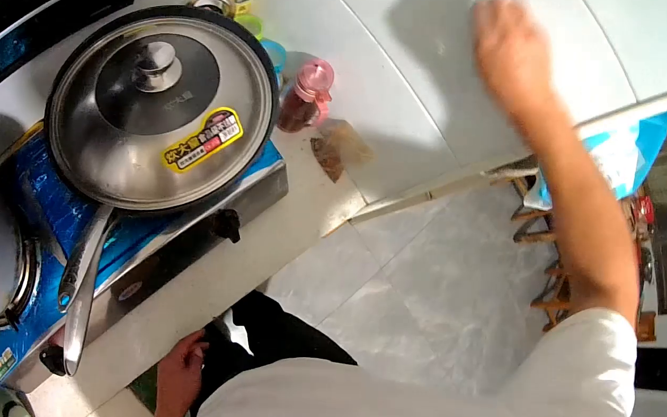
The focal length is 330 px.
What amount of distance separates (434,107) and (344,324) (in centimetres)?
119.7

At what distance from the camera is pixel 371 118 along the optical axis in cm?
59.5

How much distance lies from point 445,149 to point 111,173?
1.605 feet

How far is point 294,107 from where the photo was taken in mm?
669

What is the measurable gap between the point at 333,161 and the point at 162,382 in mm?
544

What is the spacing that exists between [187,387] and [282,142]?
51.7 centimetres

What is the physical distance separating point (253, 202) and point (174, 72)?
28.9cm

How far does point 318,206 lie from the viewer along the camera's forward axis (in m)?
0.70

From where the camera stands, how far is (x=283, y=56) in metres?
0.62

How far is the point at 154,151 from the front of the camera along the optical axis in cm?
40.3

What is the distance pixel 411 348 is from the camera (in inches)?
62.10

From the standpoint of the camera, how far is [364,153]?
61.9 cm

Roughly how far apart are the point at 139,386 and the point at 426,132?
2.301 feet

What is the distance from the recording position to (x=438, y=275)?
1685mm

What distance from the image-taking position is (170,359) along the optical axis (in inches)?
16.80

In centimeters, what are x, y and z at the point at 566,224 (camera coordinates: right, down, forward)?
(23.9, 1.1, 27.2)

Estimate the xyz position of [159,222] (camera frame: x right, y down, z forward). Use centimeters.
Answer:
(-27.1, 1.7, 45.6)

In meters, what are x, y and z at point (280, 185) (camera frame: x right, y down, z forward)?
(-0.099, -0.044, 0.603)
